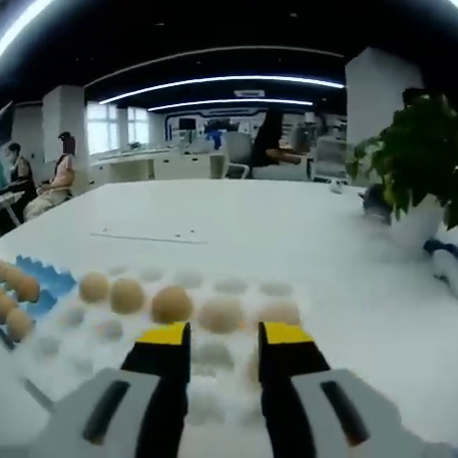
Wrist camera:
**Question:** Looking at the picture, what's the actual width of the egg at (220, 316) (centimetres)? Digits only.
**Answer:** 4.1

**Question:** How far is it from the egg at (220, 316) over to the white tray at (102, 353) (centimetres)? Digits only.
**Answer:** 11.6

